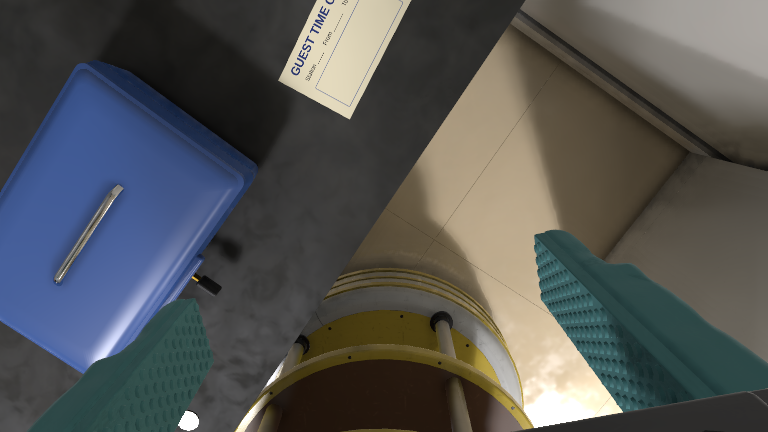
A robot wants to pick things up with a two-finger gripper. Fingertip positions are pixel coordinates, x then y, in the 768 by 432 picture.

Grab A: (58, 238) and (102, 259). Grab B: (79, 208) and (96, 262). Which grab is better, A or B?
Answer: A

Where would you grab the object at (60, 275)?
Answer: [[72, 226], [102, 247]]

